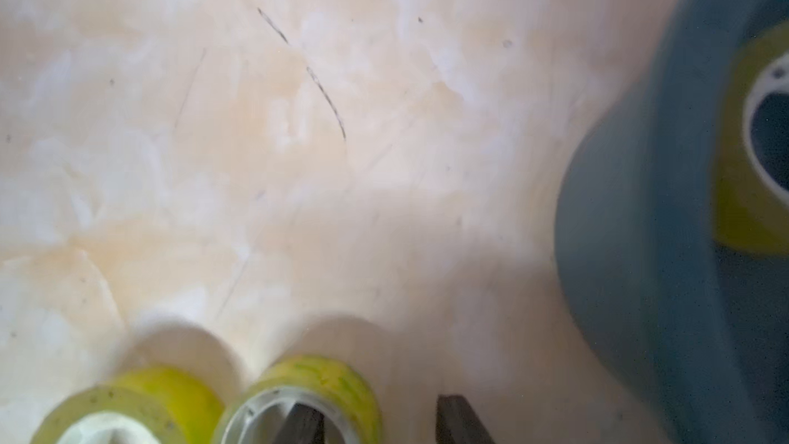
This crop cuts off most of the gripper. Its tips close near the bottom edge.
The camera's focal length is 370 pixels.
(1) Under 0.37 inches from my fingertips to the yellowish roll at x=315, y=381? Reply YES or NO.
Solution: NO
